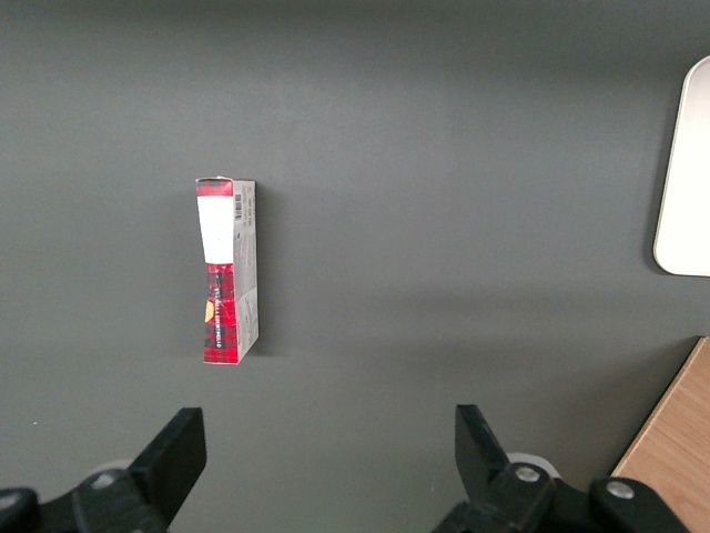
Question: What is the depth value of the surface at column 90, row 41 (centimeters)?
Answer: 49.6 centimetres.

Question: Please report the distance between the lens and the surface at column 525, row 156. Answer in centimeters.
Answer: 51.8 centimetres.

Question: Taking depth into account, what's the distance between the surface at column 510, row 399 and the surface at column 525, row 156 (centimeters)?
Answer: 32.0 centimetres.

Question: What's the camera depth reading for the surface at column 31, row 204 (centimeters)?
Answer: 53.3 centimetres.

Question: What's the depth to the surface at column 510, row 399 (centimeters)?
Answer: 58.5 centimetres.

